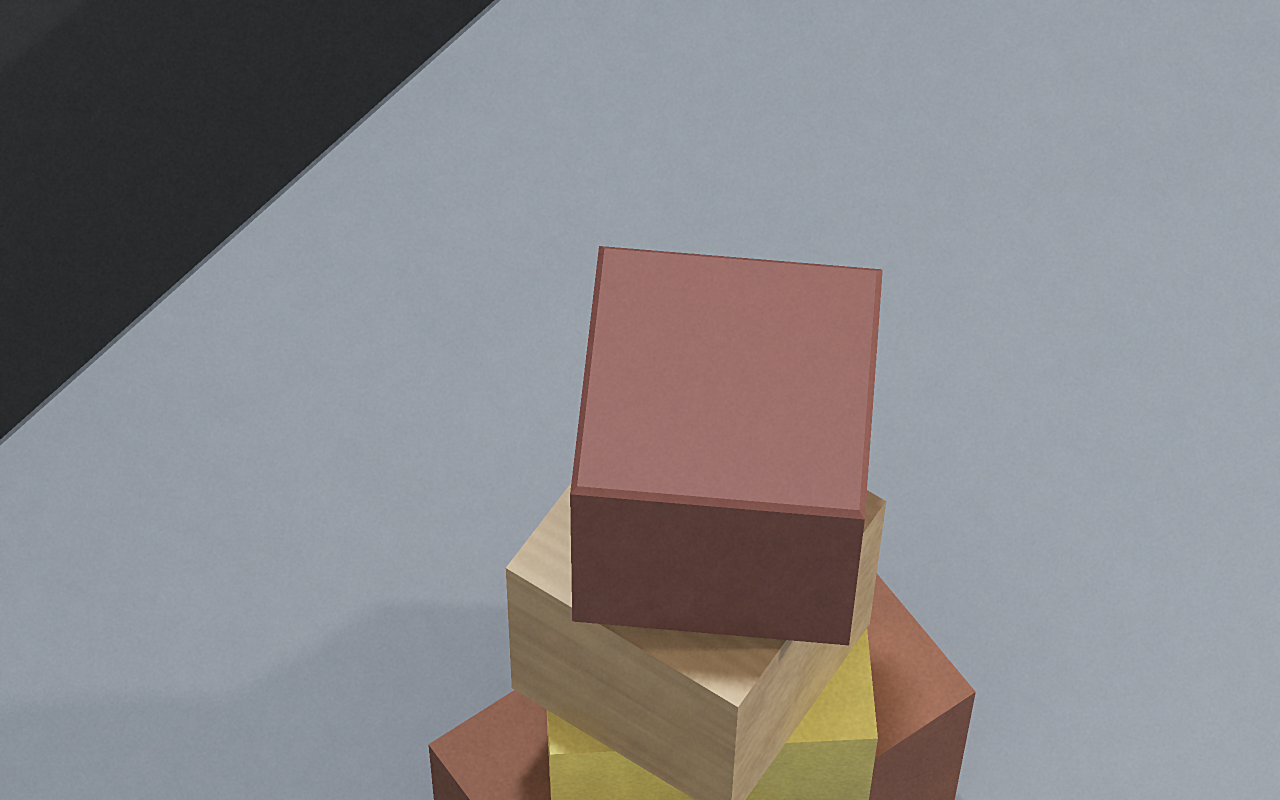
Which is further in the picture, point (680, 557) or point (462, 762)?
point (462, 762)

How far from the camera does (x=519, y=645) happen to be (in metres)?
0.59

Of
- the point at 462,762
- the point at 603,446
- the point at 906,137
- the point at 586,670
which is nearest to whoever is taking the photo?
the point at 603,446

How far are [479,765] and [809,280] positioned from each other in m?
0.12

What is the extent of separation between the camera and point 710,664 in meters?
0.56

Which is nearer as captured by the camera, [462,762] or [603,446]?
[603,446]

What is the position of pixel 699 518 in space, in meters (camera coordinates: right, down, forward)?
(0.008, 0.017, 0.533)

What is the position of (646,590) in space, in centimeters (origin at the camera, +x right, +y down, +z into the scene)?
(0.1, 2.8, 55.4)

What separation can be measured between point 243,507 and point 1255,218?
206 millimetres

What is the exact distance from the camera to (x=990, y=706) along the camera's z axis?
686mm

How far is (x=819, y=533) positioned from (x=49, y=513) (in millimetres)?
218

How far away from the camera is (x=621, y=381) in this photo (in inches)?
21.21

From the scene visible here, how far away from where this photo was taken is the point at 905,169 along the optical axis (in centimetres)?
74.4

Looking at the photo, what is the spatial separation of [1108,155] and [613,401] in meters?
0.24

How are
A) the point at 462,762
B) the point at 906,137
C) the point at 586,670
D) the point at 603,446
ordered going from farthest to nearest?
1. the point at 906,137
2. the point at 462,762
3. the point at 586,670
4. the point at 603,446

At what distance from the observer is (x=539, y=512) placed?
0.70 m

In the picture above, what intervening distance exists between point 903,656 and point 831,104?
0.15 metres

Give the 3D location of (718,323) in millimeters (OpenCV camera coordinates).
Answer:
(11, -11, 544)

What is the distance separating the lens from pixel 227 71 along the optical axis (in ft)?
3.06

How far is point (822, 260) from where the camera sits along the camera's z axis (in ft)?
2.41

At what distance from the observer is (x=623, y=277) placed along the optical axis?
547mm

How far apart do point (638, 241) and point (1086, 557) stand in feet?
0.36

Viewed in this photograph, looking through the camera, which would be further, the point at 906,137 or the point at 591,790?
the point at 906,137
